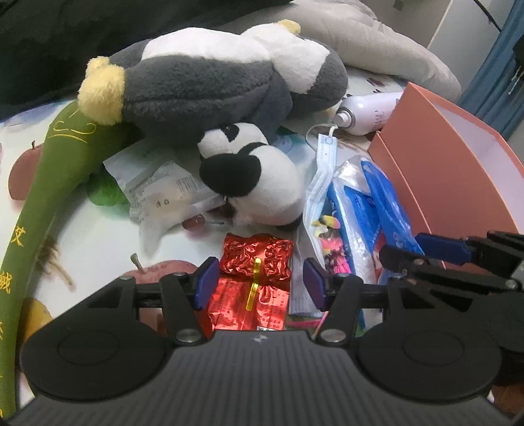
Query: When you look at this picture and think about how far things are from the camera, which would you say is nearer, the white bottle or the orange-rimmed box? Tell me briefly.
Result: The orange-rimmed box is nearer the lens.
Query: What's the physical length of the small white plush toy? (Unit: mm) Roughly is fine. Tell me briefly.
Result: Around 96 mm long.
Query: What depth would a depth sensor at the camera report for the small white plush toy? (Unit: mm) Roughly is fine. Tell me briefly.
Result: About 153 mm.
